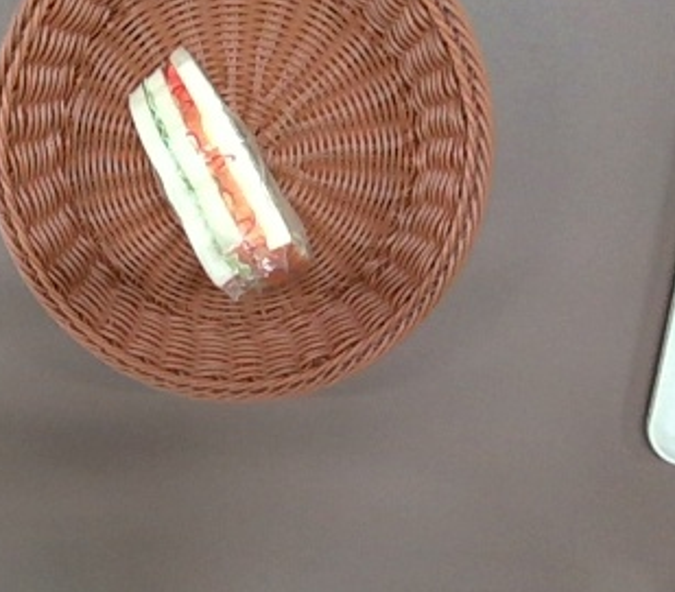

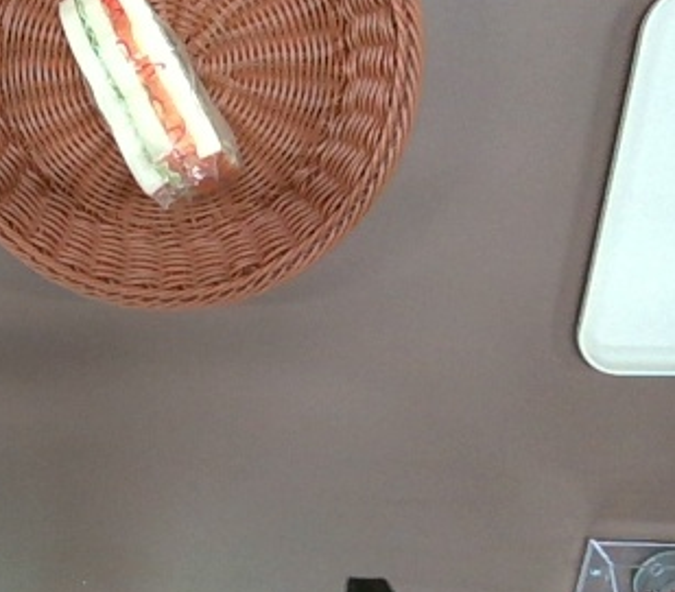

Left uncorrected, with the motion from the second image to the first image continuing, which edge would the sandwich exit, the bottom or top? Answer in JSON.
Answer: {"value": "bottom"}
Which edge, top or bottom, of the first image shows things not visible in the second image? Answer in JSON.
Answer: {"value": "top"}
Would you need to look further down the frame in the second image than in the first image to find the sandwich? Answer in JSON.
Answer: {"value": "no"}
